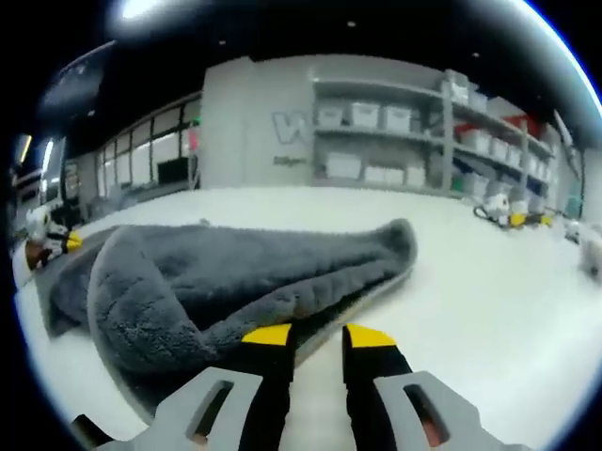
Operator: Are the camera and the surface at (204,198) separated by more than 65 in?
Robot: no
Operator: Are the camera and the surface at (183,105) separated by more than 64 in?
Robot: yes
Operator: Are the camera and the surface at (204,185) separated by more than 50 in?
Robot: yes
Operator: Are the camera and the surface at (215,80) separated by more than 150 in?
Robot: no
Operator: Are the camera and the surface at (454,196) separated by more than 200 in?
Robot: no
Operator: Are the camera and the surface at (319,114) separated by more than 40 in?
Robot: yes
